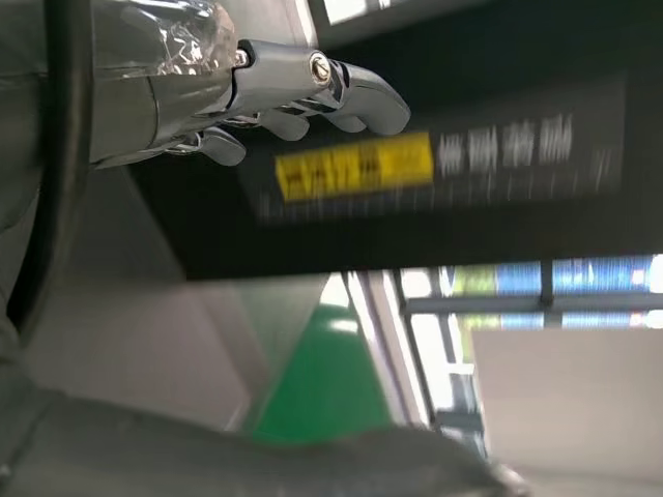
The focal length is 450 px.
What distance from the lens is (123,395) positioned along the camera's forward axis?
27.7 centimetres

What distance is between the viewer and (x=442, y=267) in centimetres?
25.6

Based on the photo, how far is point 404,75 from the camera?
0.206 meters

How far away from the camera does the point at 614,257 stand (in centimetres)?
22.4

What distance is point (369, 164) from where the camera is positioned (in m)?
0.235

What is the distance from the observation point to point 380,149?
22.8 cm
